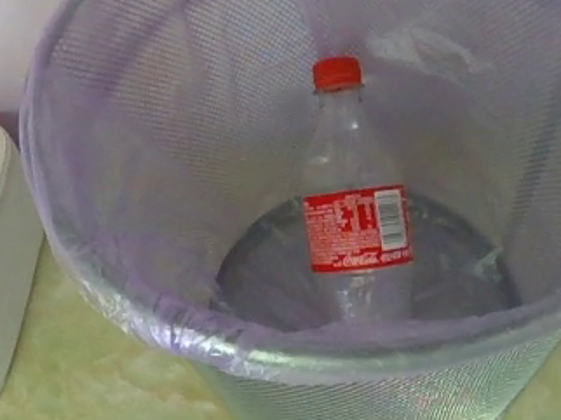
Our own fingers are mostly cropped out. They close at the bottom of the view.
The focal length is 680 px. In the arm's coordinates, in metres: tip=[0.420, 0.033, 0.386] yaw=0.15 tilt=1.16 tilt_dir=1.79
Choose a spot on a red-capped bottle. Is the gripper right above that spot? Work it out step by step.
Red-capped bottle: pixel (356, 196)
Spot straight below the gripper: below the image
Error right in the image ≈ 0.031 m
Error up in the image ≈ 0.198 m
Image right, in the arm's axes = (cos(yaw), sin(yaw)) = (cos(0.15), sin(0.15)) = (0.989, 0.149)
Image up, in the arm's axes = (-sin(yaw), cos(yaw)) = (-0.149, 0.989)
Move = error right × image right + error up × image up = 0.031 × (0.989, 0.149) + 0.198 × (-0.149, 0.989) = (0.001, 0.200) m
Goal = tip + move = (0.420, 0.033) + (0.001, 0.200) = (0.421, 0.233) m
Distance to move = √(0.001² + 0.200²) = 0.200 m
Lined up (within 0.02 m)? 0.200 ≥ 0.02, so no
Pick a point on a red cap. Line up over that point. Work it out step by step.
Red cap: pixel (333, 74)
Spot straight below the gripper: below the image
Error right in the image ≈ 0.028 m
Error up in the image ≈ 0.271 m
Image right, in the arm's axes = (cos(yaw), sin(yaw)) = (cos(0.15), sin(0.15)) = (0.989, 0.149)
Image up, in the arm's axes = (-sin(yaw), cos(yaw)) = (-0.149, 0.989)
Move = error right × image right + error up × image up = 0.028 × (0.989, 0.149) + 0.271 × (-0.149, 0.989) = (-0.013, 0.272) m
Goal = tip + move = (0.420, 0.033) + (-0.013, 0.272) = (0.407, 0.305) m
Distance to move = √((-0.013)² + 0.272²) = 0.272 m
Lined up before the move (within 0.02 m)? 0.272 ≥ 0.02, so no
